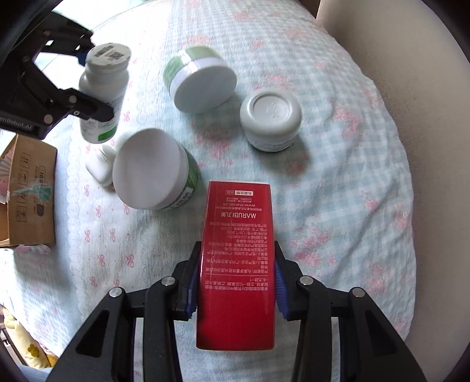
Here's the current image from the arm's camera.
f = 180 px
Q: Determine the physical width of the red box.
A: 40 millimetres
Q: How far back from the lens is the red box?
A: 89 millimetres
